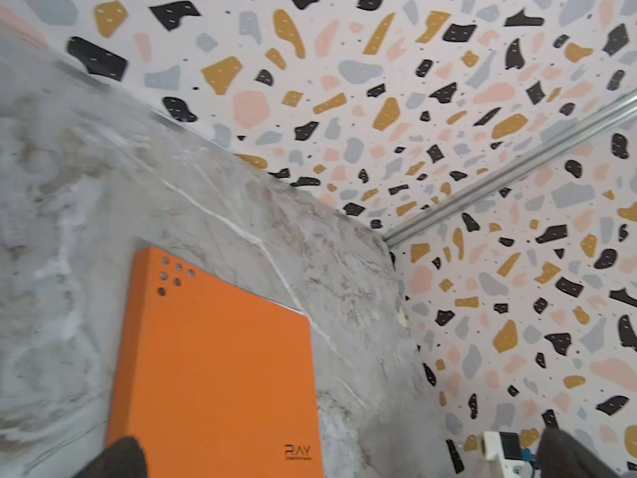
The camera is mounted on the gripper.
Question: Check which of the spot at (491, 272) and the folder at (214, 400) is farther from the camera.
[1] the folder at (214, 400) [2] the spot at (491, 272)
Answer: 2

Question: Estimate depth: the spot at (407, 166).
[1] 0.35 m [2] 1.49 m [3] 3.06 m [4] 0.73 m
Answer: 4

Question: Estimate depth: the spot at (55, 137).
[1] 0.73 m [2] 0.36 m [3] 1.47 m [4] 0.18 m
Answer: 2

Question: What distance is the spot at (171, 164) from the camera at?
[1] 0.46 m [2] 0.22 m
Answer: 1

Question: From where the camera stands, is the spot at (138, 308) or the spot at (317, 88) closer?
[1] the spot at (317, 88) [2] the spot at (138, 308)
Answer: 2

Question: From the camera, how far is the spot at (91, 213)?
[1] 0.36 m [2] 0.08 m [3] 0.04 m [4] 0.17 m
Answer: 1

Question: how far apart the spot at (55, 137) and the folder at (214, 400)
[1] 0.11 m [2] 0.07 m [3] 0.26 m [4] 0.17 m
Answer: 3

